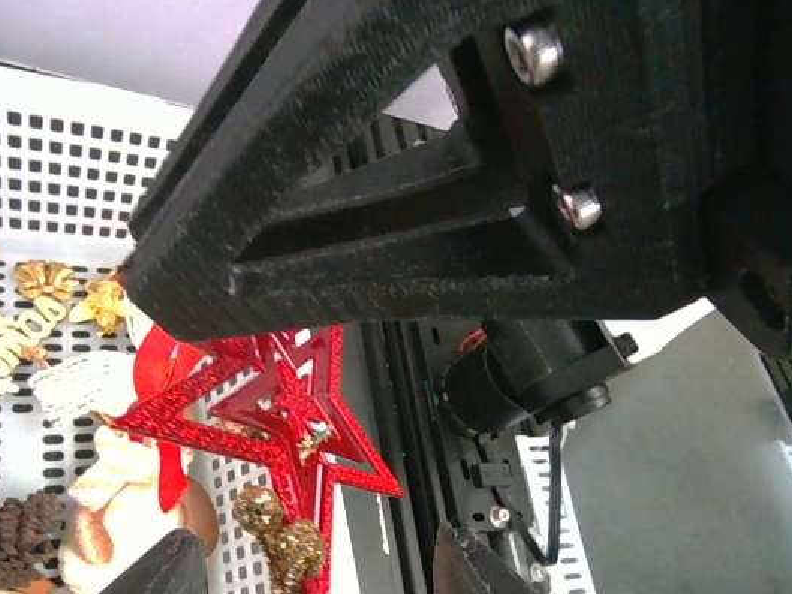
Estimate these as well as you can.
> How far is the pine cone at pixel <5, 549> beyond where the jaws currently end, along the gripper axis? Answer in cm. Round it. Reply in plain English.
Still 12 cm.
> Is the pine cone at pixel <5, 549> further left than the gripper is? Return a boolean.
True
